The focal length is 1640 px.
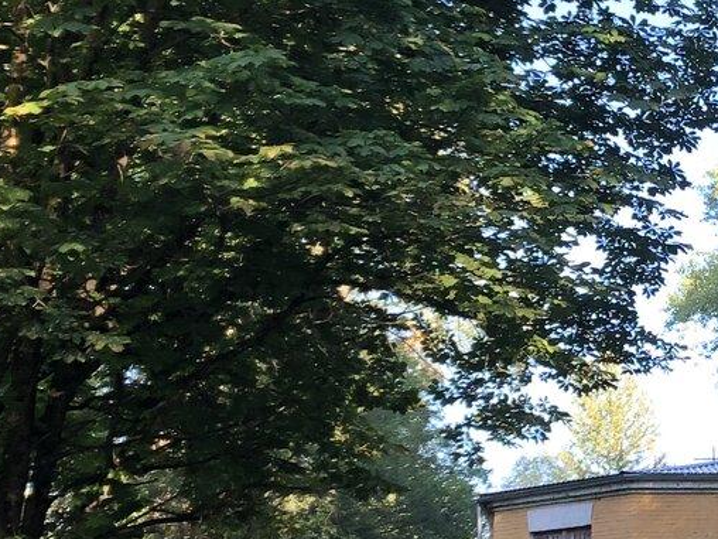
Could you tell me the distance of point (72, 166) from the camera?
15882 mm

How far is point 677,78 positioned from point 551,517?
14008mm

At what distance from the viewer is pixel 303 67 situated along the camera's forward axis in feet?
49.7

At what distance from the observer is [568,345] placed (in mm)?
18161

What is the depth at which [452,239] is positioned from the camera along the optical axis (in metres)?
14.9

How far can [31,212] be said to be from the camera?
46.2 feet

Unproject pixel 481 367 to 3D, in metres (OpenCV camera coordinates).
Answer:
(1.35, 1.07, 18.32)

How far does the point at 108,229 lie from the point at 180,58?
229 cm

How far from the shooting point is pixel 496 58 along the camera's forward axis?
15274 mm

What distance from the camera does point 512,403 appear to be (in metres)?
19.0

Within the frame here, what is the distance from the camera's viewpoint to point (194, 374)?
16797 mm

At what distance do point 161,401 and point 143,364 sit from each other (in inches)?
15.9

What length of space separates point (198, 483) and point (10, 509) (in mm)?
2105

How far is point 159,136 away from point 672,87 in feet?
21.9

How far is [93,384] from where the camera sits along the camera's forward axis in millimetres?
18522

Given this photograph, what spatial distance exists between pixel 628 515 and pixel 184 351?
13499 millimetres

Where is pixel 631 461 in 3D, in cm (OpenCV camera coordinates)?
(955, 685, 5798)

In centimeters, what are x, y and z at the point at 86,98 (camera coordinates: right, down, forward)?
(-206, -134, 1384)
